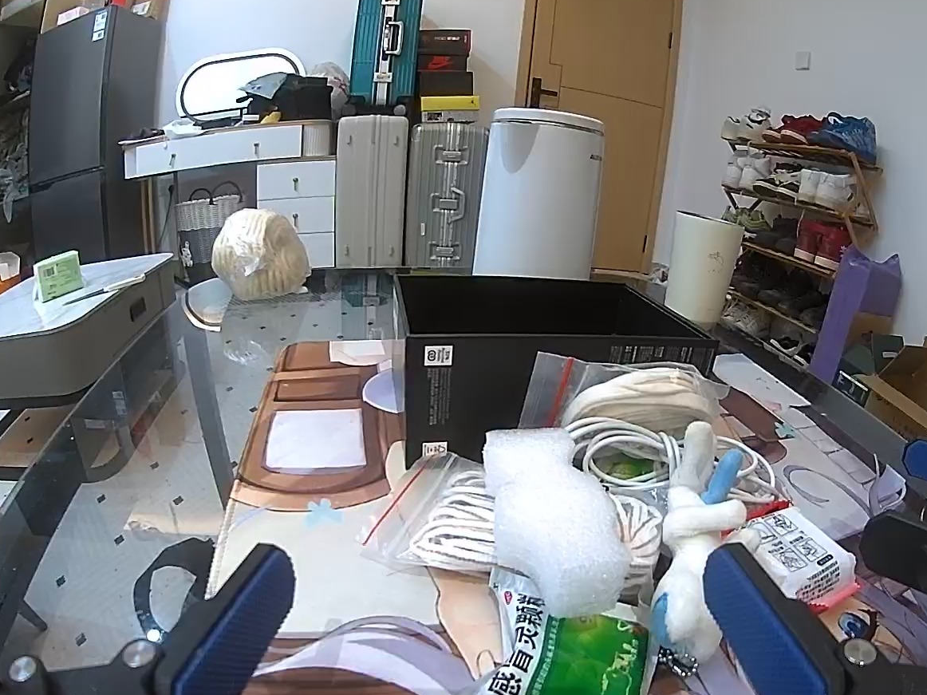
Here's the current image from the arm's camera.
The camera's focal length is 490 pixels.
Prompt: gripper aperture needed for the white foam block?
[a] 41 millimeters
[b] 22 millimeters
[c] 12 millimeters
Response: a

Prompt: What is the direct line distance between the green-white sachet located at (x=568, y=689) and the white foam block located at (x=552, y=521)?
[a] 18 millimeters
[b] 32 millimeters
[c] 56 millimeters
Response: c

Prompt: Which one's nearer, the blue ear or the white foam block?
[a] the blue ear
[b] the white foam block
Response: b

